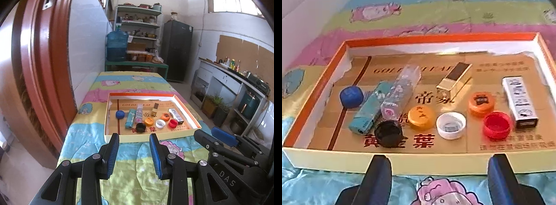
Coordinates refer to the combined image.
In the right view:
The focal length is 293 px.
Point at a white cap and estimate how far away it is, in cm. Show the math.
Position in the image: (451, 126)
Opposite edges: (436, 125), (466, 125)
Size in the image = 466 - 436 = 30 px
Physical size ~ 3.2 cm
Depth = focal length * physical size / size in the image = 293 * 3.2 / 30 = 31.3 cm
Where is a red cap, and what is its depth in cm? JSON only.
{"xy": [497, 124], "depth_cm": 30.8}
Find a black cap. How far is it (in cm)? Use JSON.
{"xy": [389, 134], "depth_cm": 29.8}
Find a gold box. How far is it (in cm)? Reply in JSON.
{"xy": [455, 80], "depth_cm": 34.4}
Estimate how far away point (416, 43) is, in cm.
43.2
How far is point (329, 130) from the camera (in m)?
0.319
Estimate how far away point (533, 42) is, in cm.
41.8
